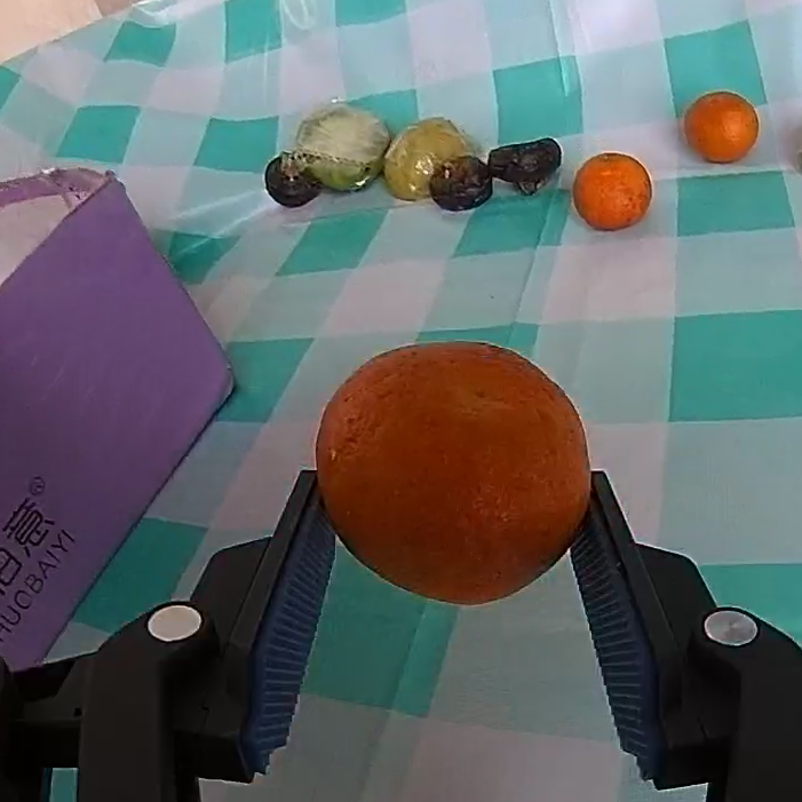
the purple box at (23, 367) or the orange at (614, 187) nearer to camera The purple box is in front.
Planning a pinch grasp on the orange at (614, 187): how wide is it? Somewhere near 3.7 cm.
